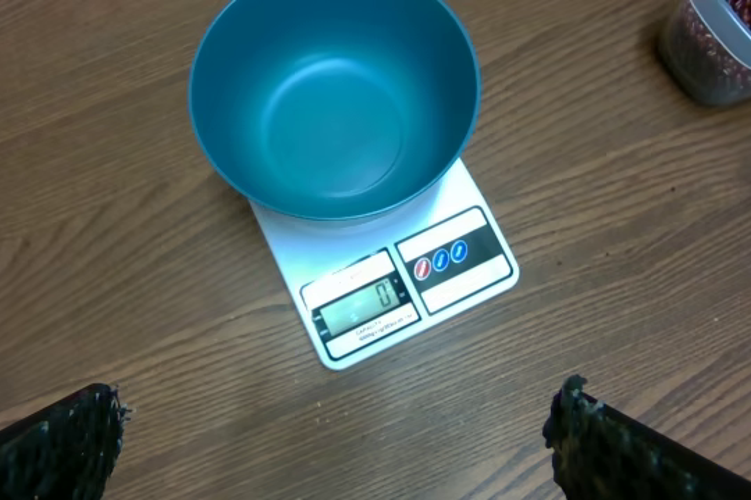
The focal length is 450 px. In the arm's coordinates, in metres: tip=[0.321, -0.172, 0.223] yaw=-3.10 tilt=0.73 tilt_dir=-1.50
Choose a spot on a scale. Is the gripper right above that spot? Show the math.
Scale: pixel (465, 284)
Going straight down, the gripper lands at: (346, 387)
Gap right in the image ≈ 0.082 m
Gap up in the image ≈ 0.070 m
Image right, in the arm's axes = (cos(yaw), sin(yaw)) = (cos(-3.10), sin(-3.10)) = (-0.999, -0.042)
Image up, in the arm's axes = (-sin(yaw), cos(yaw)) = (0.042, -0.999)
Move = gap right × image right + gap up × image up = 0.082 × (-0.999, -0.042) + 0.070 × (0.042, -0.999) = (-0.079, -0.073) m
Target = tip + move = (0.321, -0.172) + (-0.079, -0.073) = (0.242, -0.245) m
Distance to move = √((-0.079)² + (-0.073)²) = 0.108 m
Lined up (within 0.02 m)? 0.108 ≥ 0.02, so no
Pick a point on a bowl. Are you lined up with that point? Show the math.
Bowl: pixel (242, 84)
Going straight down, the gripper lands at: (346, 387)
Gap right in the image ≈ -0.069 m
Gap up in the image ≈ 0.194 m
Image right, in the arm's axes = (cos(yaw), sin(yaw)) = (cos(-3.10), sin(-3.10)) = (-0.999, -0.042)
Image up, in the arm's axes = (-sin(yaw), cos(yaw)) = (0.042, -0.999)
Move = gap right × image right + gap up × image up = -0.069 × (-0.999, -0.042) + 0.194 × (0.042, -0.999) = (0.077, -0.191) m
Target = tip + move = (0.321, -0.172) + (0.077, -0.191) = (0.398, -0.363) m
Distance to move = √(0.077² + (-0.191)²) = 0.206 m
Lined up (within 0.02 m)? 0.206 ≥ 0.02, so no
